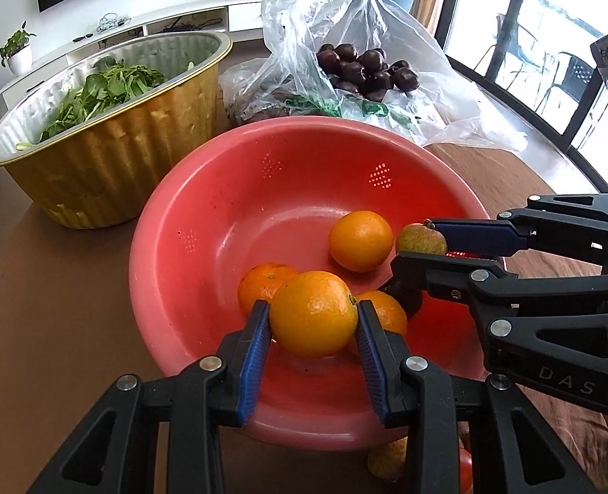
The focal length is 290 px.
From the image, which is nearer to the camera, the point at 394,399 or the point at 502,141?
the point at 394,399

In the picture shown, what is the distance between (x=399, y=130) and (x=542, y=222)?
0.519ft

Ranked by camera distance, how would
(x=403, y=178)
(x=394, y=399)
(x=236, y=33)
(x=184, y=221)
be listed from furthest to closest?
(x=236, y=33)
(x=403, y=178)
(x=184, y=221)
(x=394, y=399)

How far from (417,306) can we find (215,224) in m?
0.134

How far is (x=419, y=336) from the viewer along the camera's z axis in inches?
5.74

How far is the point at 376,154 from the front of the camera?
18.9 cm

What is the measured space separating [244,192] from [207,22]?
1941 millimetres

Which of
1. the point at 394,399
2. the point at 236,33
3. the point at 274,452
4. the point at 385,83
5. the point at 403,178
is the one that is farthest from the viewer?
the point at 236,33

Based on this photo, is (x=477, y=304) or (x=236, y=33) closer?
(x=477, y=304)

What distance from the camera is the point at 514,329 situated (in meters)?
0.065

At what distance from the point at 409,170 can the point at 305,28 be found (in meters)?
0.169

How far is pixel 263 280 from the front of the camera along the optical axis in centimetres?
14.6

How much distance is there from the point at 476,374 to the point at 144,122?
0.729ft

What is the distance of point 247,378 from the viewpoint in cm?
7.7

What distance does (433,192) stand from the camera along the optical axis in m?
0.171

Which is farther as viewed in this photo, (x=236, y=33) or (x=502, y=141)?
(x=236, y=33)

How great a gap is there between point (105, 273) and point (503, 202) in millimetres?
367

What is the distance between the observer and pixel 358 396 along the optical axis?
0.376 feet

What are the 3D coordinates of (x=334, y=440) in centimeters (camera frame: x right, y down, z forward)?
(1.0, 6.9, 8.4)

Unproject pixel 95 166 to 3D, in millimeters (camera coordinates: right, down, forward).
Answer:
(-133, -49, 141)

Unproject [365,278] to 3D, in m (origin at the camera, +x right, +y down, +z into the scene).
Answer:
(0.039, 0.020, 0.181)

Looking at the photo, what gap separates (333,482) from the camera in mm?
114

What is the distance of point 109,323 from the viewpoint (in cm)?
15.4
